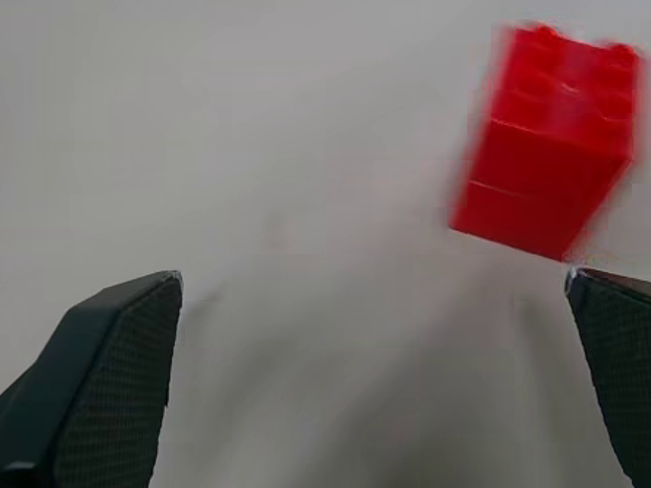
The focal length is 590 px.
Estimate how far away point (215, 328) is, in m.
0.119
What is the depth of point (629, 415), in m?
0.082
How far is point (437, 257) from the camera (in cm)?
13.2
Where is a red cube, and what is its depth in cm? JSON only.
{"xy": [548, 143], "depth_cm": 10.9}
